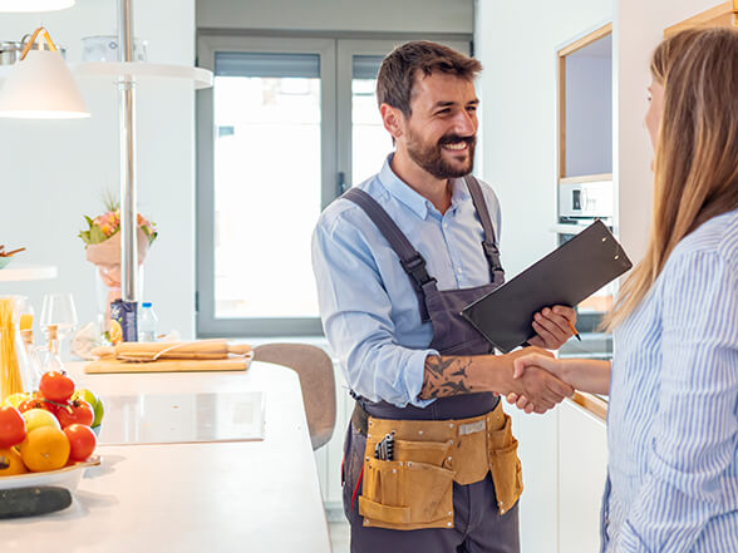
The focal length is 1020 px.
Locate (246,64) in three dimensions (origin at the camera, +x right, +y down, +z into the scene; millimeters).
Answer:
(-583, -1015, 4942)

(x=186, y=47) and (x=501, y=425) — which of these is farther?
(x=186, y=47)

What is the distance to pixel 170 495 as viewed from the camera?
149 cm

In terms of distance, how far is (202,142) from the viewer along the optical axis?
4.91 m

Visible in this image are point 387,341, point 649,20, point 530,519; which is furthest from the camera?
point 530,519

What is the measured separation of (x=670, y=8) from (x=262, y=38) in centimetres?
260

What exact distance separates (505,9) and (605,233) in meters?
3.06

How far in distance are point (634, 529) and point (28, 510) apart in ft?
2.54

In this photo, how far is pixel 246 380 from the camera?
8.38 ft

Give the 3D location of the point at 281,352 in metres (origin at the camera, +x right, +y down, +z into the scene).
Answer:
(-0.31, 0.27, 3.64)

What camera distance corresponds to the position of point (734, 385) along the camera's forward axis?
3.65 ft

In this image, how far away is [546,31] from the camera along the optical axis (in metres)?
4.55

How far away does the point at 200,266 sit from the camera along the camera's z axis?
4965 mm

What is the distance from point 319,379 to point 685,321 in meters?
2.56

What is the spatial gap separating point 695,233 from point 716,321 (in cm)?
13

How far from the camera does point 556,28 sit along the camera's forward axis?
4.48 m

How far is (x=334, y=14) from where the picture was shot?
485 centimetres

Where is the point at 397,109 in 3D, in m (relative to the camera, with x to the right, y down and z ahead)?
(0.06, -0.34, 2.10)

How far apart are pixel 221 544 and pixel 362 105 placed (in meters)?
3.90

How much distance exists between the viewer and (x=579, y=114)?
3781 mm

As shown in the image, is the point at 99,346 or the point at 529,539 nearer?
the point at 99,346

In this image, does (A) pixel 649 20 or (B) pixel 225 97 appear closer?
(A) pixel 649 20

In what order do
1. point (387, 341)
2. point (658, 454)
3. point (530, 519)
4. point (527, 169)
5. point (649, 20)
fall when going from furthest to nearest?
1. point (527, 169)
2. point (530, 519)
3. point (649, 20)
4. point (387, 341)
5. point (658, 454)
